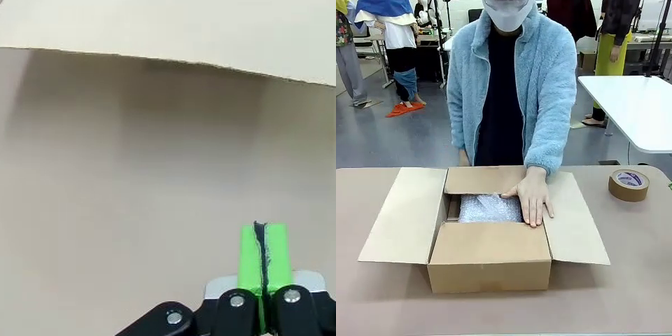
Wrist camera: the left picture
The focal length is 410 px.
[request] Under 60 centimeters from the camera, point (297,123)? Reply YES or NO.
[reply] YES
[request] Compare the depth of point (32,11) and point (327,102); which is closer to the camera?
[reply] Point (32,11)
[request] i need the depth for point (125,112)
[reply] 42.2 centimeters
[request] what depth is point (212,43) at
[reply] 29.9 centimeters
